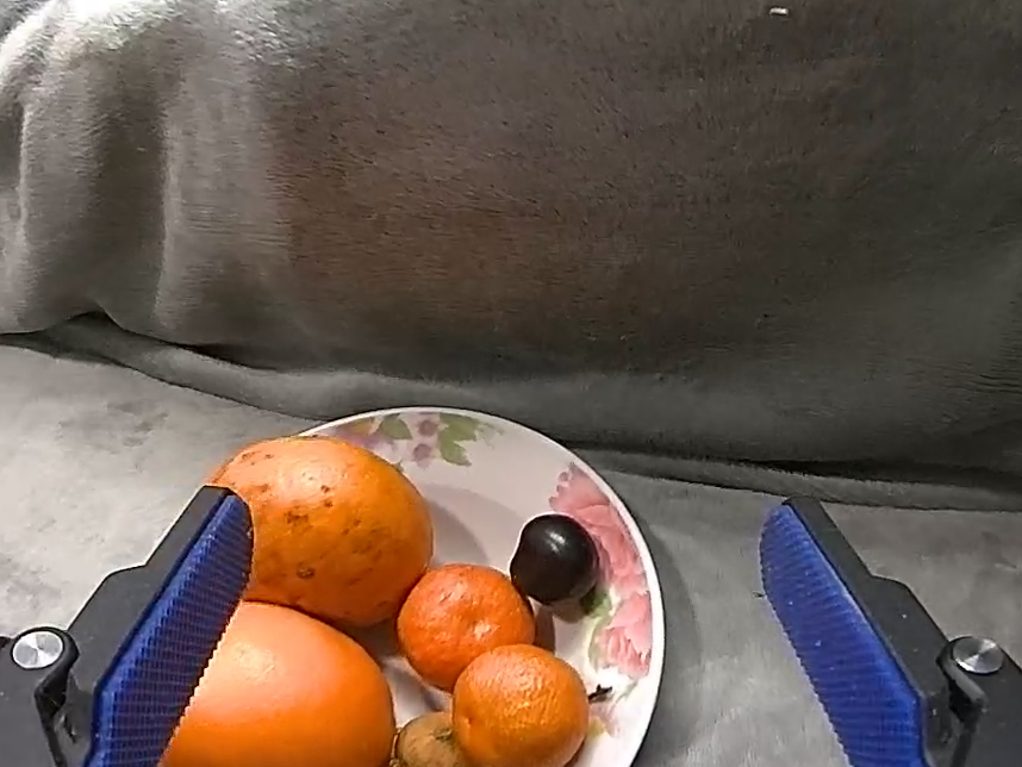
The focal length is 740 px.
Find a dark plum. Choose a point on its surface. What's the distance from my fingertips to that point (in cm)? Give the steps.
Where the fingertips would meet: pixel (507, 507), depth ~ 12.9 cm
Dark plum: pixel (554, 559), depth ~ 20.3 cm
Forward = object depth - fingertip depth = 20.3 - 12.9 = 7.4 cm
Right of the fingertips ~ 1.4 cm
Down from the fingertips ~ 3.7 cm
Distance = sqrt(forward**2 + right**2 + down**2) = sqrt(7.4**2 + 1.4**2 + 3.7**2) = 8.4 cm
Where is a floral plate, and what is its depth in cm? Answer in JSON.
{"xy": [621, 630], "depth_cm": 19.6}
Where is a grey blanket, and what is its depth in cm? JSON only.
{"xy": [673, 172], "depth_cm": 18.8}
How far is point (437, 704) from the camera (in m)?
0.208
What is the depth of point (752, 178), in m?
0.181
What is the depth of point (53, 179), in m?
0.275
